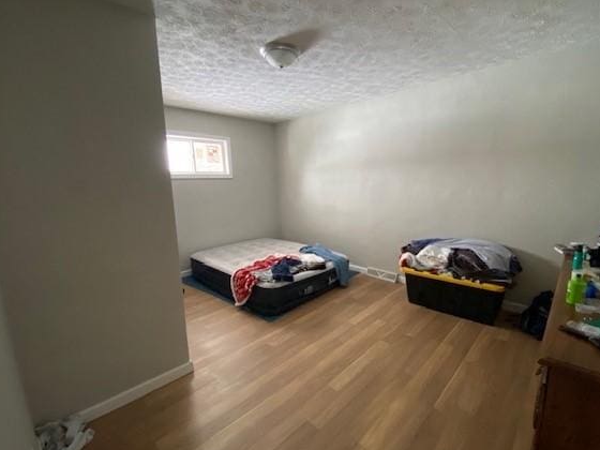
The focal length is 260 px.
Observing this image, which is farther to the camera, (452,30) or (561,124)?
(561,124)

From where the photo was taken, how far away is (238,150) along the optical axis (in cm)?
425

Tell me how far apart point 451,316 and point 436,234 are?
3.03 feet

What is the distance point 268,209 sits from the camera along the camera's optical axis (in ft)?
15.7

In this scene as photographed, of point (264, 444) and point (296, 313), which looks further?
point (296, 313)

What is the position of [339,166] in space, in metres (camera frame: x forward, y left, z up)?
(3.77, -0.60, 0.87)

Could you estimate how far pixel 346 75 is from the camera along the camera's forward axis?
2497mm

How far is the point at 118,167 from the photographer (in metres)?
1.54

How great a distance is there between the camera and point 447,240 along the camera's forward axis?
2719mm

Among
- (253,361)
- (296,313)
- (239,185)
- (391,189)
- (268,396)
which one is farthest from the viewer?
(239,185)

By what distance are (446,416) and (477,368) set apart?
0.56m

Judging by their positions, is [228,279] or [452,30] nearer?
[452,30]

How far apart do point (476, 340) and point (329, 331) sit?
4.08ft

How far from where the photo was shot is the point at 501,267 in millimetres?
2224

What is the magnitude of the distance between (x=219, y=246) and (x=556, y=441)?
3951 millimetres

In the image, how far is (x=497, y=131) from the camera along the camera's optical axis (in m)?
2.38

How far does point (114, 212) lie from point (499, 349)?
2898 mm

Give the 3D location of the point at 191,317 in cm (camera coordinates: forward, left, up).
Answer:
(273, 109, -94)

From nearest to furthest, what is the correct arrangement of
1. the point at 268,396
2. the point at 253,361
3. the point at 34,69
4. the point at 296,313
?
1. the point at 34,69
2. the point at 268,396
3. the point at 253,361
4. the point at 296,313

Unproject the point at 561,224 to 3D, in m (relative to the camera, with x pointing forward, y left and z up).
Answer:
(2.14, -2.33, 0.01)

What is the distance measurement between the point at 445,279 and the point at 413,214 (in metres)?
0.93

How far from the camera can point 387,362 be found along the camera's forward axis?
1.92 meters

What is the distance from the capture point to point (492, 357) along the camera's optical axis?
1.90 meters
